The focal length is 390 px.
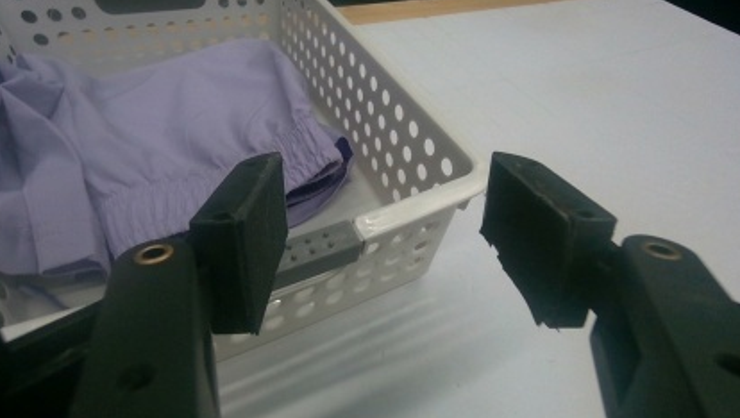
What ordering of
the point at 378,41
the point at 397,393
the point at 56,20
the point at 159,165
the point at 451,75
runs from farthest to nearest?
the point at 378,41 > the point at 451,75 > the point at 56,20 > the point at 159,165 > the point at 397,393

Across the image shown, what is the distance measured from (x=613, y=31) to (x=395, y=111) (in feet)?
1.537

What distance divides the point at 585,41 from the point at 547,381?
439mm

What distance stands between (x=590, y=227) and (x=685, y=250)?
0.055ft

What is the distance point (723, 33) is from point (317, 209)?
653mm

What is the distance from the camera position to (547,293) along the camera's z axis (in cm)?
8.4

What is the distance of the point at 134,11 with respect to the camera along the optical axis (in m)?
0.312

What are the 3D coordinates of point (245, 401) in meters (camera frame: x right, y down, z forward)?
(-0.055, 0.085, 0.170)

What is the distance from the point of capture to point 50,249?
162mm

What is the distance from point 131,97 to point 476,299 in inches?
10.22

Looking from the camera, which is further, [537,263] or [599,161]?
[599,161]

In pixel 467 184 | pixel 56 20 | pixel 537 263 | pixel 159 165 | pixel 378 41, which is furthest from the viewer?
pixel 378 41

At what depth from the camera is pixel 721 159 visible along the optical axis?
1.080 ft

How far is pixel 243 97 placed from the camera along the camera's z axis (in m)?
0.270

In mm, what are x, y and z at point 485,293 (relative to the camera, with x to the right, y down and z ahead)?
(64, 47, 217)

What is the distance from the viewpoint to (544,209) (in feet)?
0.277

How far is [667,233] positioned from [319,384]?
0.819 feet

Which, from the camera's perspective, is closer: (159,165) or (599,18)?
(159,165)

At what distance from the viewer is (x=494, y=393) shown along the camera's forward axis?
183 mm

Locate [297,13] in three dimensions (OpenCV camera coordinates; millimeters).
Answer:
(-57, -153, 301)

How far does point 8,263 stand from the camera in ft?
0.526

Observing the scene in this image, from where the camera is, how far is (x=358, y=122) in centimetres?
25.1

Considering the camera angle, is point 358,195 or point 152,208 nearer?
point 152,208
